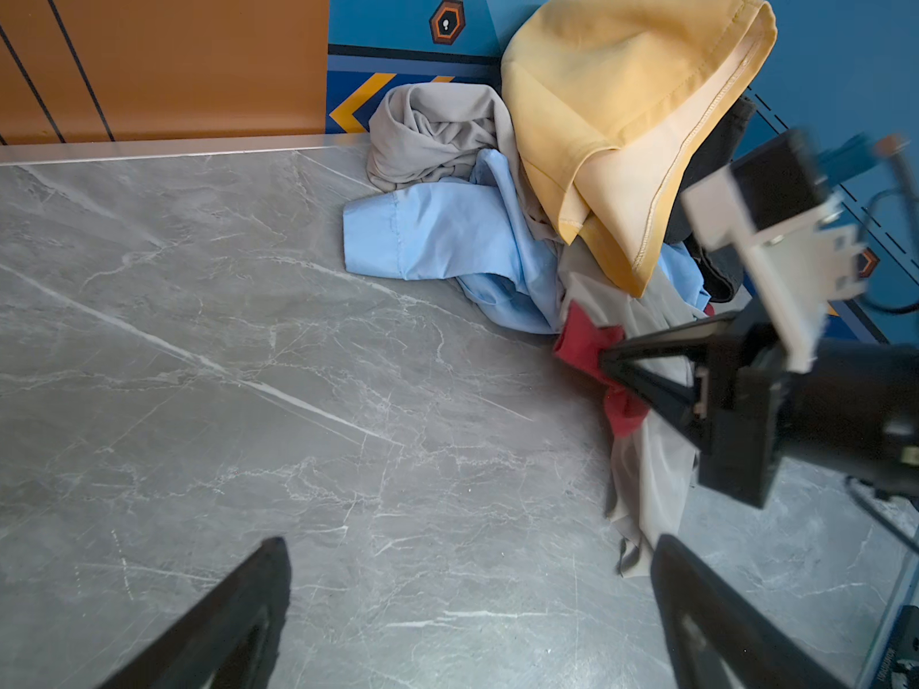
Question: Up or down in my own frame, to aim at the yellow garment at (626, 77)?
Answer: Up.

Question: how far to strafe and how far to raise or lower to aim at the light blue garment at (447, 228)
Answer: Left by 2.3 cm, then up by 0.5 cm.

Question: Along the line the hand is pointing, how far ahead of the fingertips does the red cloth at (585, 338) lie?
Answer: About 23.4 cm.

Question: By how much, and which way, is the yellow garment at (626, 77) off to the side of the gripper?
Answer: Right by 15.0 cm.

Question: left or right of the jaws: the red cloth at (585, 338)
Answer: Right.

